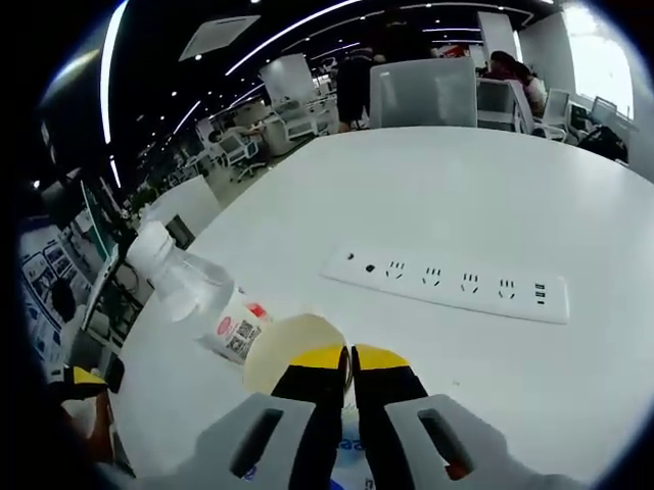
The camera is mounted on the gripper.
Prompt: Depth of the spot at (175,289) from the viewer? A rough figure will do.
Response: approximately 102 millimeters

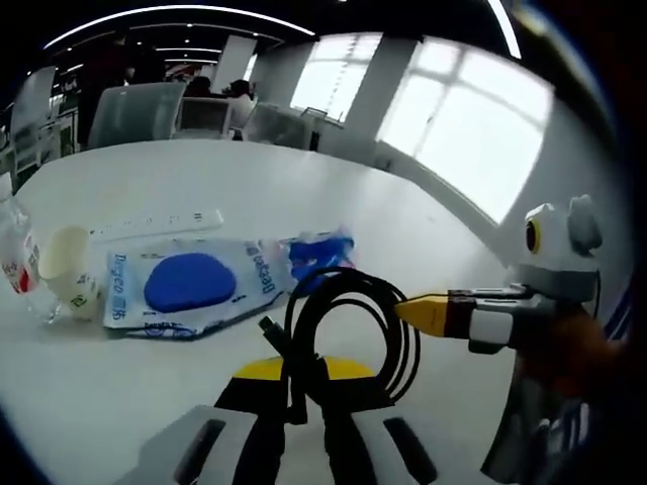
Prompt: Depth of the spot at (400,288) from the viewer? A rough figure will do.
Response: approximately 351 millimeters

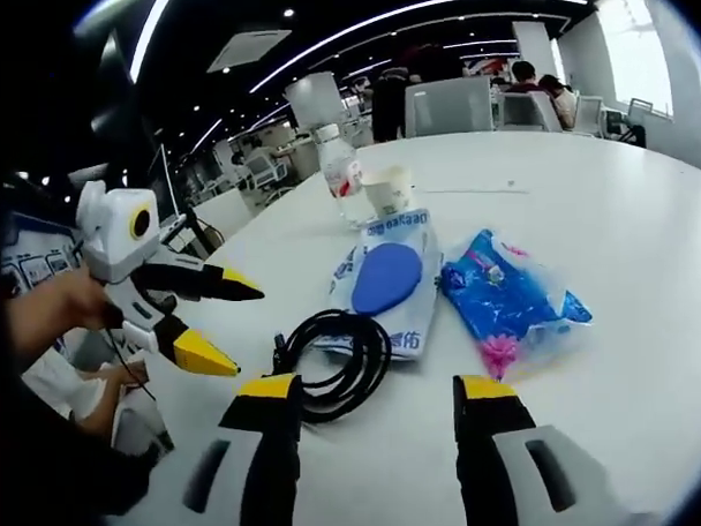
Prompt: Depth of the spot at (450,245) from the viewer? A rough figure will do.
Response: approximately 294 millimeters

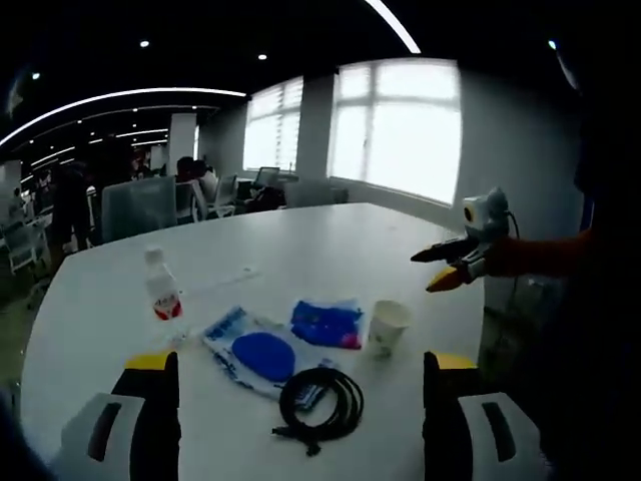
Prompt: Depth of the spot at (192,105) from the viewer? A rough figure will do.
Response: approximately 3832 millimeters

